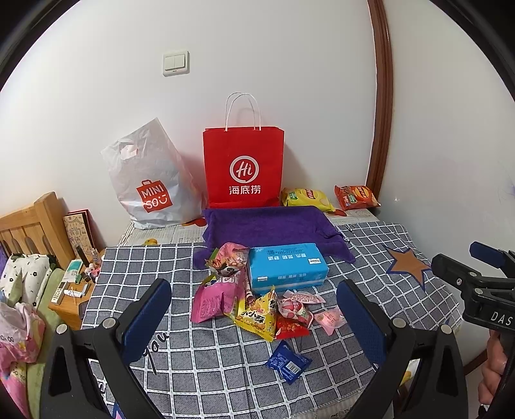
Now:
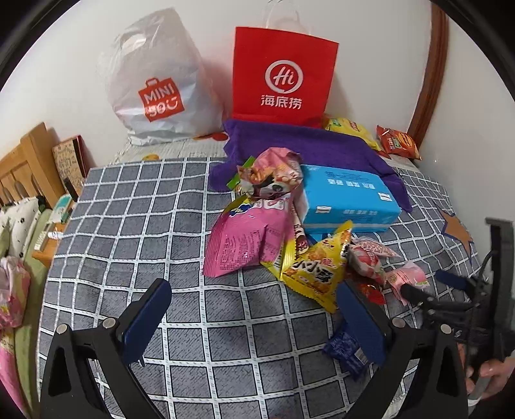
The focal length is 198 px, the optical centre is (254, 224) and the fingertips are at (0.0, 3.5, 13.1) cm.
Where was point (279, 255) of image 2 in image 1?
[233, 309]
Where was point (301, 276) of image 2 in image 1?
[246, 319]
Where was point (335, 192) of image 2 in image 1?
[272, 266]
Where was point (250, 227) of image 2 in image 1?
[215, 293]
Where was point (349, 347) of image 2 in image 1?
[281, 361]
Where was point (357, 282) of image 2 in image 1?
[285, 322]
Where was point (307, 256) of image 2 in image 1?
[250, 308]
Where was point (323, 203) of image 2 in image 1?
[261, 275]
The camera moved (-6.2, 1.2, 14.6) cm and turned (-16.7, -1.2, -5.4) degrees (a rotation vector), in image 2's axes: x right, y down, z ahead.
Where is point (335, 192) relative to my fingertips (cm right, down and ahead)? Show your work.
Same point in image 1: (272, 266)
Lens distortion: too large to triangulate
Depth by eye ≈ 23.0 cm
Right of the camera ≈ 10.2 cm
Down from the camera ≈ -4.0 cm
Offset = (right, down, depth) - fingertips = (10.2, -4.0, 23.0) - (0.0, 3.5, 13.1) = (10.2, -7.5, 9.9) cm
Would the fingertips close on that exact spot? no
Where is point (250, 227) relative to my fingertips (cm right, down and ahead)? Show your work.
Same point in image 1: (215, 293)
Lens distortion: too large to triangulate
Depth by eye ≈ 19.0 cm
Right of the camera = (x - centre x) × depth / focal length = (250 - 254) × 19.0 / 198 = -0.4 cm
Down from the camera = (y - centre y) × depth / focal length = (227 - 224) × 19.0 / 198 = 0.3 cm
Offset = (right, down, depth) - fingertips = (-0.4, 0.3, 19.0) - (0.0, 3.5, 13.1) = (-0.4, -3.2, 5.9) cm
Would the fingertips close on that exact spot? no
